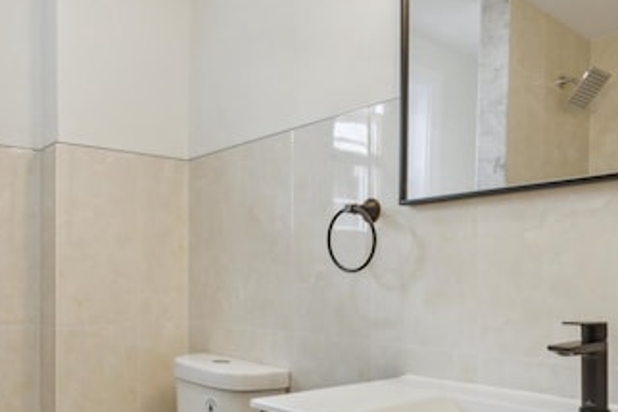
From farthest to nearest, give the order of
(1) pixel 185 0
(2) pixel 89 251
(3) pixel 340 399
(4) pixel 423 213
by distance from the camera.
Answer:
1. (1) pixel 185 0
2. (2) pixel 89 251
3. (4) pixel 423 213
4. (3) pixel 340 399

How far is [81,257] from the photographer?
1.88 m

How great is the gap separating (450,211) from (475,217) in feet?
0.21

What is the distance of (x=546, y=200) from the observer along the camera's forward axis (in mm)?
1233

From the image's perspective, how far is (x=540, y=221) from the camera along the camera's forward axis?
1.23m

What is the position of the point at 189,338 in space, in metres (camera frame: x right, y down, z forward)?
(-0.45, 0.50, 2.13)

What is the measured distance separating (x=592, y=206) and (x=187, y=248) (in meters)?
1.42

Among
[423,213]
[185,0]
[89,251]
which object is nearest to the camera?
[423,213]

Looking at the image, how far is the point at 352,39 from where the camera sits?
1665mm

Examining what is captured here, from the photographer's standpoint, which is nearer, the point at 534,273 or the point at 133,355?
the point at 534,273

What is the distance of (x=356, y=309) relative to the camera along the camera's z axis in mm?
1548

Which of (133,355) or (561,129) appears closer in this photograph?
(561,129)

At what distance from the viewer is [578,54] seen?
1.23 metres

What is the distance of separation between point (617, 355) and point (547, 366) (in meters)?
0.13

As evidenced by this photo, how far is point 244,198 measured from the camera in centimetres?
193

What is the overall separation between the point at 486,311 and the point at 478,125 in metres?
0.41

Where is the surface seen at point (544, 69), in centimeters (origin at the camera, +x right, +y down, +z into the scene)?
(47, -27, 129)

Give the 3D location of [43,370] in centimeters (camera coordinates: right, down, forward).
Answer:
(-91, 56, 186)

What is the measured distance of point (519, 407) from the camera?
1.11m

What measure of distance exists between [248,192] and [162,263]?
18.2 inches

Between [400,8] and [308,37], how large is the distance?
13.5 inches

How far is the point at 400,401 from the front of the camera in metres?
1.14

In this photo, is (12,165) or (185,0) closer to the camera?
(12,165)
